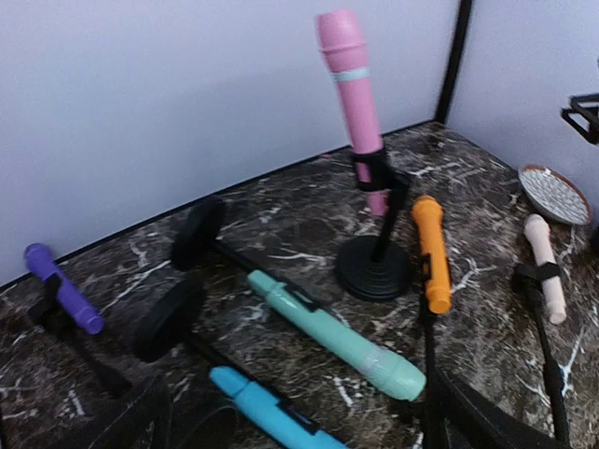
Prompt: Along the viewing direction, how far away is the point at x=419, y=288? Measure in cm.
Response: roughly 42 centimetres

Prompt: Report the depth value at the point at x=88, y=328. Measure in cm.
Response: roughly 32 centimetres

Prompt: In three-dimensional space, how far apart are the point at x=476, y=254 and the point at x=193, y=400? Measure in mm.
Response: roughly 466 millimetres

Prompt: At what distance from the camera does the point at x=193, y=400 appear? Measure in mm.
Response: roughly 310 millimetres

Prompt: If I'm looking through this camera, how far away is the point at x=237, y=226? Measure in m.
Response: roughly 0.51 metres

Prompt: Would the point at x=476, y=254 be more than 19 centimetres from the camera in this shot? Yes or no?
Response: yes

